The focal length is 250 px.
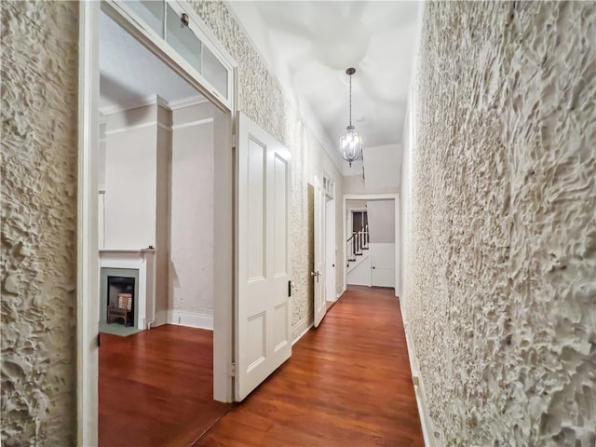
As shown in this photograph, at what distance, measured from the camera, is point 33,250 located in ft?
2.66

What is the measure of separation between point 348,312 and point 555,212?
14.2ft

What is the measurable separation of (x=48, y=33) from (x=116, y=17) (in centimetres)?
35

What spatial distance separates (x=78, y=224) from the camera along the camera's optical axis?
35.7 inches

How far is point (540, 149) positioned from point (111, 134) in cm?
504

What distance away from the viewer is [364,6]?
2055mm

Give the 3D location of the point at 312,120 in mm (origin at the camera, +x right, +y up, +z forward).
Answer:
(219, 1565, 3812)

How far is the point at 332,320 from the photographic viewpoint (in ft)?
12.8

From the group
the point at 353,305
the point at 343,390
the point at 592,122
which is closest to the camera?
the point at 592,122

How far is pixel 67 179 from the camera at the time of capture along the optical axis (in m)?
0.90

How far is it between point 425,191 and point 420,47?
3.71 feet

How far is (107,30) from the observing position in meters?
2.40

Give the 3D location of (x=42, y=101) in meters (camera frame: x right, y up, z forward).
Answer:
(-0.85, 0.40, 0.83)

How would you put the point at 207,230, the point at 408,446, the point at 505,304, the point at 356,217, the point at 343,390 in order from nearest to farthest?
the point at 505,304, the point at 408,446, the point at 343,390, the point at 207,230, the point at 356,217

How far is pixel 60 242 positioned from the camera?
0.88 metres

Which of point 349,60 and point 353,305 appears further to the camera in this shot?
point 353,305

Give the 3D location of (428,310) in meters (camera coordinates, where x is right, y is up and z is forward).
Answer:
(0.77, -0.52, 1.48)

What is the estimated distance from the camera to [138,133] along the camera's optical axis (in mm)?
3824

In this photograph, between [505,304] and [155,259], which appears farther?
[155,259]

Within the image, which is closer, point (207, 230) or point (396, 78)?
point (396, 78)

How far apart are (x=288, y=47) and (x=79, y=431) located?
3.07 m

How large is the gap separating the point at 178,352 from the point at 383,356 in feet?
7.37

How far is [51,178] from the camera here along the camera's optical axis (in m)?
0.86
